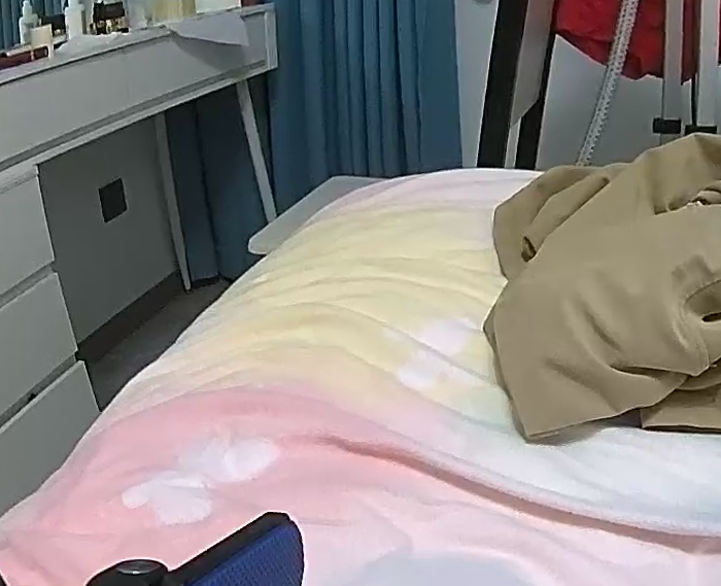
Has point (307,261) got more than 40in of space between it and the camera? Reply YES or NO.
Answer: NO
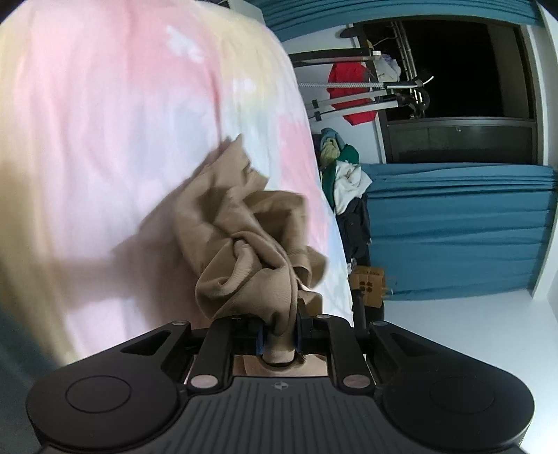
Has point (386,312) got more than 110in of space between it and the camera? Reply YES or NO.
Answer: NO
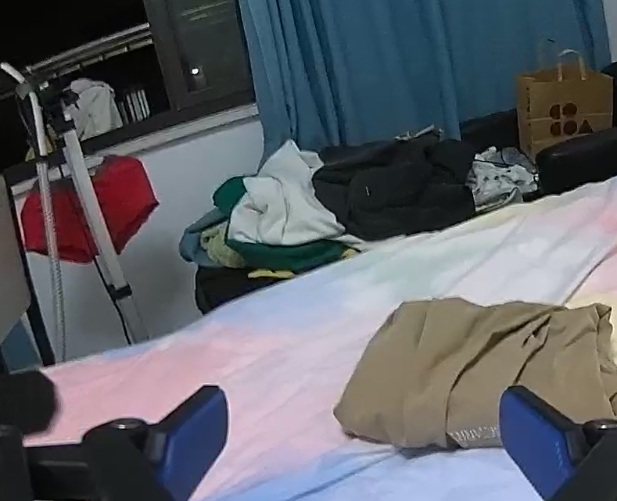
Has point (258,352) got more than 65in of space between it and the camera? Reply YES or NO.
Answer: NO
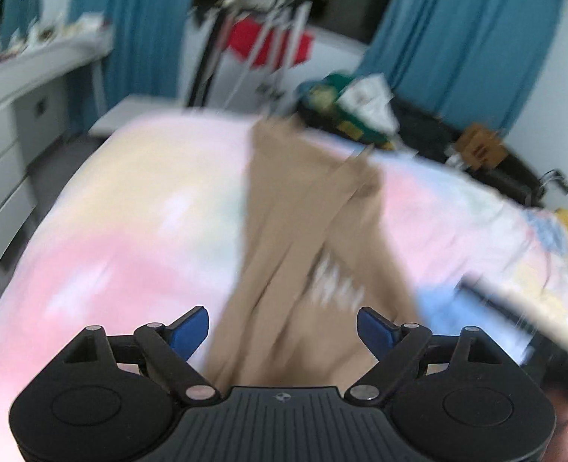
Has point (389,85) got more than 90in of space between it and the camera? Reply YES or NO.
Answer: NO
